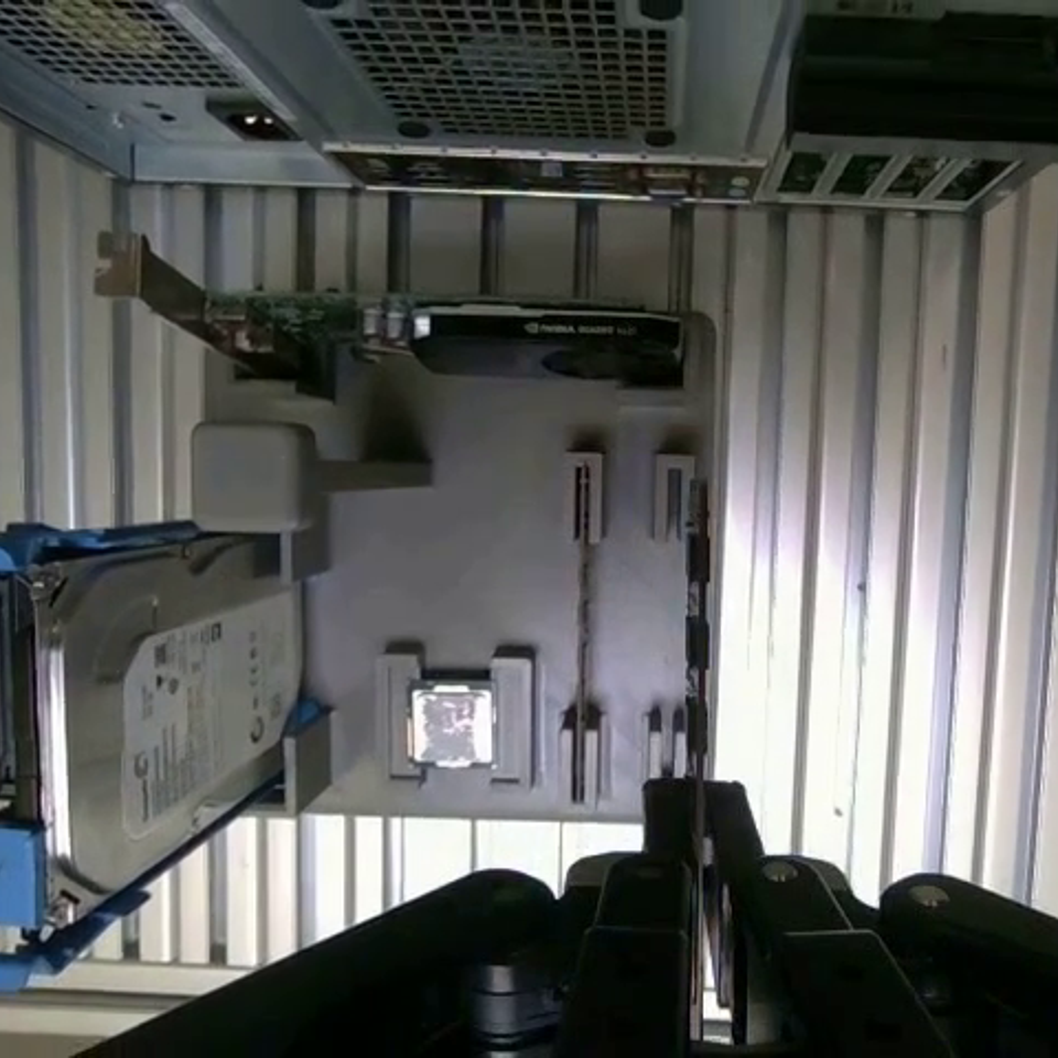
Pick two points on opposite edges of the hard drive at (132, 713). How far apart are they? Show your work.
True span: about 9.9 cm
Endpoints: (125, 547), (140, 877)
Apparent span = sqrt((140 - 125)^2 + (877 - 547)^2) = 330 px
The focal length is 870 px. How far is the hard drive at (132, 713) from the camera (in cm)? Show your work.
Distance from the camera = focal length * true span / apparent span = 870 * 9.9 / 330 = 26.1 cm
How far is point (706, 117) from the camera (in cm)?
26.9
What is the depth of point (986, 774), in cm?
37.6
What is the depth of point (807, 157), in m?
0.291
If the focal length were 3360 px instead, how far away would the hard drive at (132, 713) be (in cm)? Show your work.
Distance from the camera = focal length * true span / apparent span = 3360 * 9.9 / 330 = 100.8 cm
